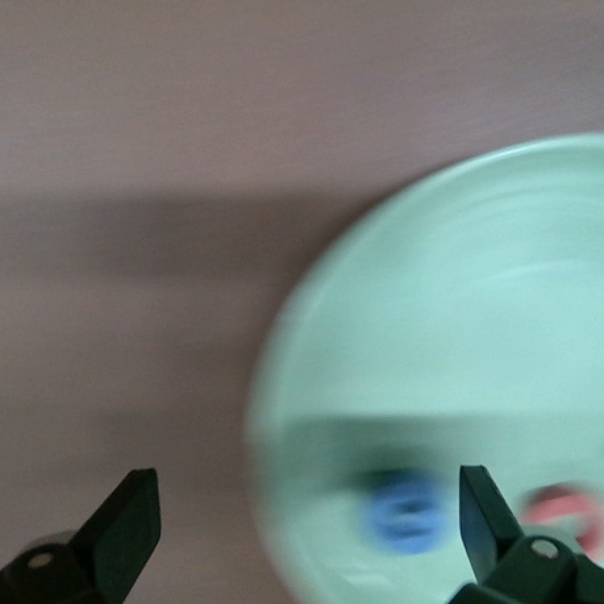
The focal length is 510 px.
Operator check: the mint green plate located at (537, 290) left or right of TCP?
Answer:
right
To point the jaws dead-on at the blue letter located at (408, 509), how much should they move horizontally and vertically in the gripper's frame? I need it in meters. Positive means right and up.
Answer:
(+0.035, -0.022)
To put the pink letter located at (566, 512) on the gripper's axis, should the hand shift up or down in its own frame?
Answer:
down
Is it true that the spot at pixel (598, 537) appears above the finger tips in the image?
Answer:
No.
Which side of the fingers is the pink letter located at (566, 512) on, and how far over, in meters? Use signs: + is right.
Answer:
+0.091
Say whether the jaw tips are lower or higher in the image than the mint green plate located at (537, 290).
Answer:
Lower.
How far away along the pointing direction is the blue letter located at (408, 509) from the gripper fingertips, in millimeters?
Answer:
17
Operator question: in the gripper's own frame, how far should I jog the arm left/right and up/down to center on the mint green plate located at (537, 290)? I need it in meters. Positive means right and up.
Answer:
(+0.076, +0.059)
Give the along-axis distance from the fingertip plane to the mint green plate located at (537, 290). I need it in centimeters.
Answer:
1.3
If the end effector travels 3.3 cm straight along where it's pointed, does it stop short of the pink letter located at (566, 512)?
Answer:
No.
